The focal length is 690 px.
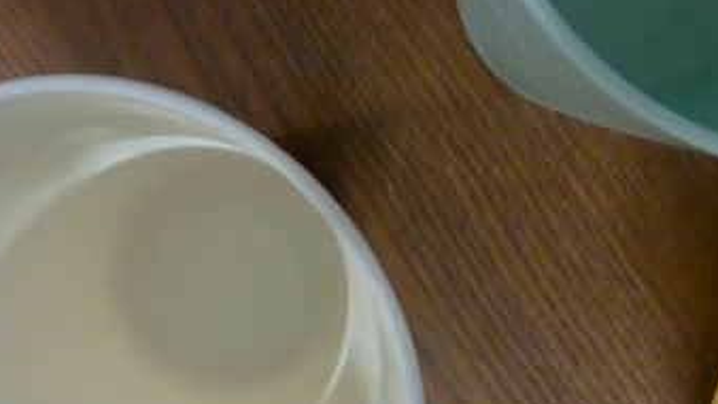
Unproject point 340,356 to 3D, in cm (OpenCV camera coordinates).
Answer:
(-0.4, 3.5, 15.6)

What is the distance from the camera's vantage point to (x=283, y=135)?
6.11 inches

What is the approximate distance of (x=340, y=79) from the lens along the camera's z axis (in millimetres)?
154

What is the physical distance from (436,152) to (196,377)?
74mm

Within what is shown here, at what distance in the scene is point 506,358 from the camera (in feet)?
0.521

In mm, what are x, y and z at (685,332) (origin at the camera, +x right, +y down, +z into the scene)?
(69, 28, 158)

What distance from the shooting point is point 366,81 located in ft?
0.507

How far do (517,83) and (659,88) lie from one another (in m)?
0.031

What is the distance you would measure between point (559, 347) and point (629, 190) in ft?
0.121

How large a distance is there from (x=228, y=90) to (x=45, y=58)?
0.044m

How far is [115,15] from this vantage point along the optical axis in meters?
0.154

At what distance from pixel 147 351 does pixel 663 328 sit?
0.114 meters

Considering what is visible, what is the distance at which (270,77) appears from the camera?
0.155 meters

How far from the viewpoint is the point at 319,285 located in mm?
157

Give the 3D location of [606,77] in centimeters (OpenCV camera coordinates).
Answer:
(2.4, -1.2, 7.2)

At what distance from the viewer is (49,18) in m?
0.154

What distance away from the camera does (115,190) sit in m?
0.143

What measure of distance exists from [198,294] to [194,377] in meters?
0.019
